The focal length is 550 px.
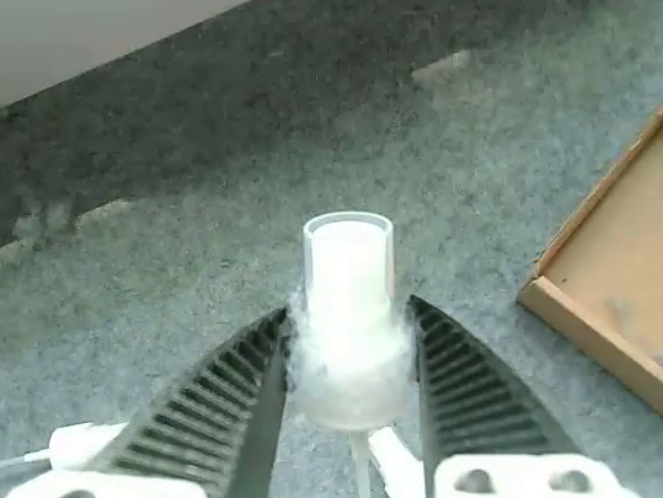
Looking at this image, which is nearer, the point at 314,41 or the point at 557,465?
the point at 557,465

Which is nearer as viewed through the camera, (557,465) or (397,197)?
(557,465)

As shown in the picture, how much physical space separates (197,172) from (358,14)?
14.0 centimetres

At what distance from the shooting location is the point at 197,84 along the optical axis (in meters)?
0.342

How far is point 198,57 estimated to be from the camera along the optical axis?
1.137 ft

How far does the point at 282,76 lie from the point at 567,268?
0.645ft

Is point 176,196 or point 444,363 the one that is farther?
point 176,196

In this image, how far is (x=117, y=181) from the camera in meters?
0.329

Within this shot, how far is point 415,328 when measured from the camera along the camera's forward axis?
125mm

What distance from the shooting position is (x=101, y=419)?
29.1 centimetres

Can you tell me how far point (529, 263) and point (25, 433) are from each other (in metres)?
0.279

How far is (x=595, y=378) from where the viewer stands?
10.79 inches

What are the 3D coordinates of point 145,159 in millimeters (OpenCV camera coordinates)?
(-111, -54, 332)

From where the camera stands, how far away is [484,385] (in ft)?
0.334

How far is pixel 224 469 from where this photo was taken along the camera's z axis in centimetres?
8.5

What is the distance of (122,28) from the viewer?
12.99 inches

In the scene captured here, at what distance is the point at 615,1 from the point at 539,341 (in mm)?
208

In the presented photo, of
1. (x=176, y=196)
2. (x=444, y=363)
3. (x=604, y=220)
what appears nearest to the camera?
(x=444, y=363)

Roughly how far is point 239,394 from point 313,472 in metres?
0.191

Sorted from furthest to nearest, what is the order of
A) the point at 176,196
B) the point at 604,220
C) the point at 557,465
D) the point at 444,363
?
the point at 176,196
the point at 604,220
the point at 444,363
the point at 557,465

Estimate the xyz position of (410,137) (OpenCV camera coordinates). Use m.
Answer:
(0.045, -0.064, 0.318)

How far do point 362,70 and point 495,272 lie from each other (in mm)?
143

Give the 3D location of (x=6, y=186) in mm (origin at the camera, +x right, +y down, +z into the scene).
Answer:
(-197, -38, 336)
